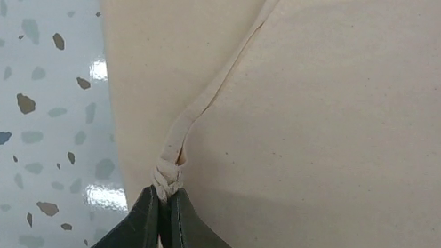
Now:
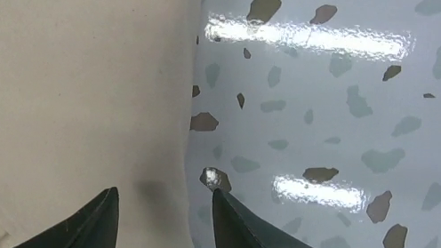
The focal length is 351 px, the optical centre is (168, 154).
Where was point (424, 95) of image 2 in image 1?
out of view
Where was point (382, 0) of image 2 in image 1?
out of view
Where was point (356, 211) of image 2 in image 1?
out of view
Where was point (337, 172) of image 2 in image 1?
out of view
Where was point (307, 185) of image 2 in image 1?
out of view
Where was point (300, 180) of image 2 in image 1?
out of view
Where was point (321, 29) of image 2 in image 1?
out of view
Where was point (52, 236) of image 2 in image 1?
on the gripper
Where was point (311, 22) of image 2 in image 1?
out of view
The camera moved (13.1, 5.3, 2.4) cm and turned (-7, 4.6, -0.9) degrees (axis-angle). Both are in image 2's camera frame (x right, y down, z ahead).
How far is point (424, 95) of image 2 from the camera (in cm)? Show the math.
Same point in image 1: out of view, so can't triangulate
Depth by eye ≈ 18.5 cm
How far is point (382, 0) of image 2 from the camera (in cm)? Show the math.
Same point in image 1: out of view, so can't triangulate
Depth by eye ≈ 17.8 cm
